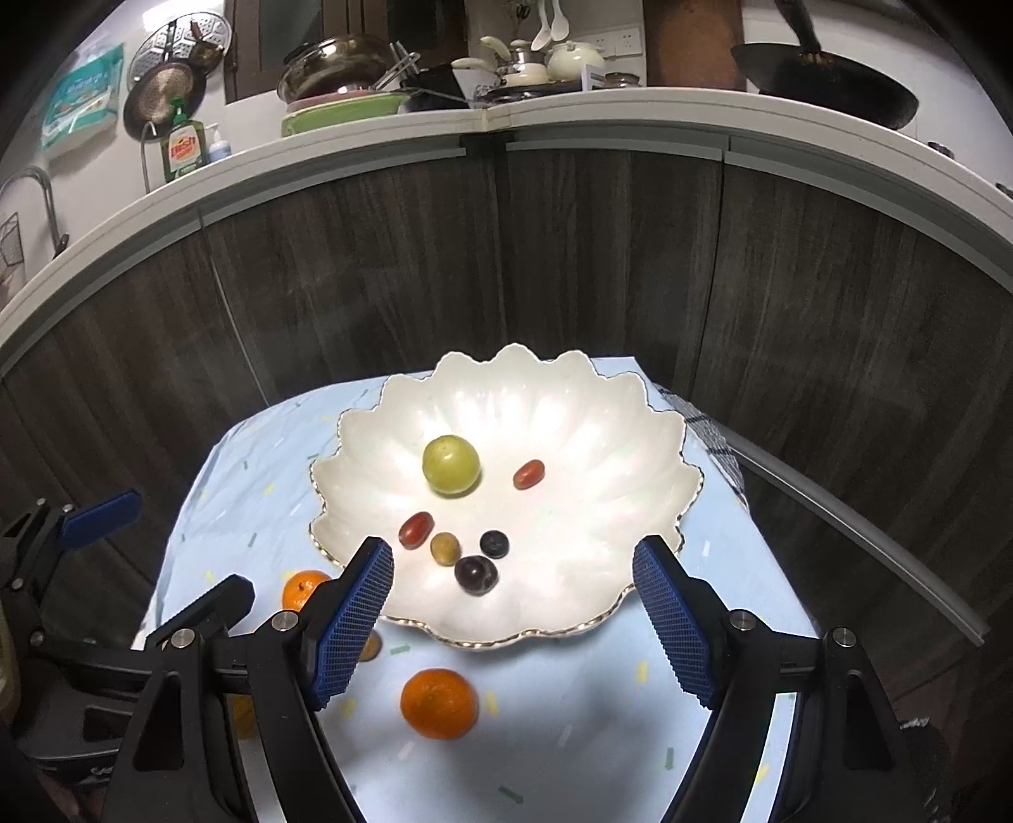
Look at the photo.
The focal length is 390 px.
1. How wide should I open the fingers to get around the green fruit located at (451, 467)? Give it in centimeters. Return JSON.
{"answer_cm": 4.6}
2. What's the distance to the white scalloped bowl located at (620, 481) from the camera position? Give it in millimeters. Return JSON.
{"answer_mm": 311}
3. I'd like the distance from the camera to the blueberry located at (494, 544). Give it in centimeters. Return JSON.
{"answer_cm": 27.1}
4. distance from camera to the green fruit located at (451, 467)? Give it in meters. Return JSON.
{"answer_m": 0.302}
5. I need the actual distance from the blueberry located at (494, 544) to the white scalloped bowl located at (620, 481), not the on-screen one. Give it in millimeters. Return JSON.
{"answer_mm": 117}
